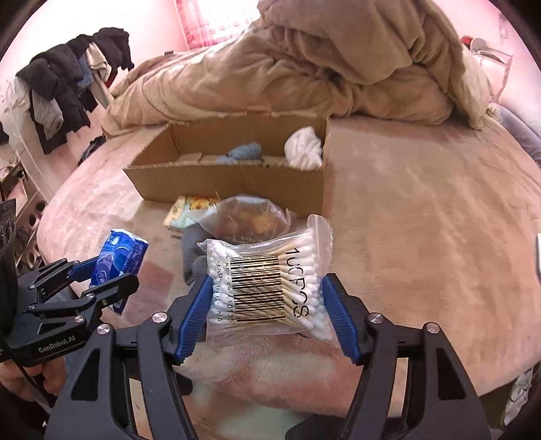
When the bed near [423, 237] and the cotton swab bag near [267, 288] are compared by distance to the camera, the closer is the cotton swab bag.
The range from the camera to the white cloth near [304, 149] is 0.228 meters.
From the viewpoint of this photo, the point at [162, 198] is 0.258 meters away.
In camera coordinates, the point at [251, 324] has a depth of 0.104 meters.
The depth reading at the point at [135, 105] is 0.514 meters.
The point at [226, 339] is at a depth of 0.112 meters.
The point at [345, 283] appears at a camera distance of 0.166 meters.
